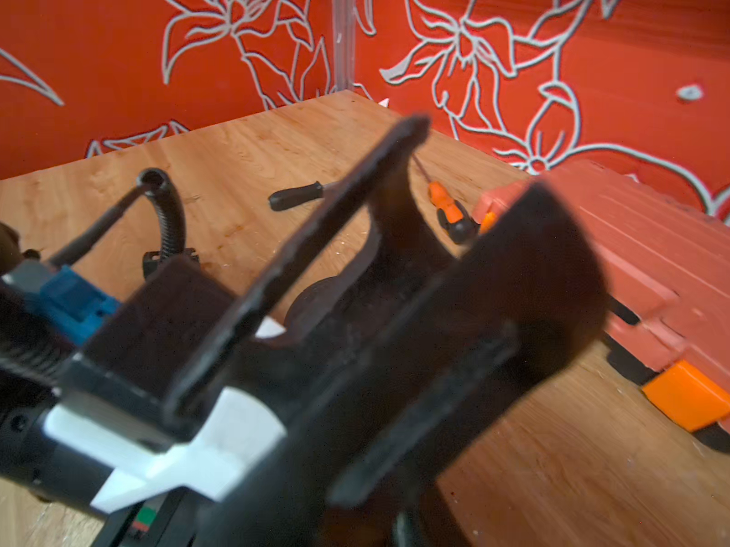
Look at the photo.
### Distance to the spot at pixel (221,105) exceeds distance to the spot at pixel (186,260) by how much?
562 millimeters.

### How far does the spot at pixel (347,89) sit from the spot at pixel (221,105)?
Just about 321 millimeters.

### Depth of the spot at pixel (22,66) from the viewer?
I'd estimate 427 millimeters.

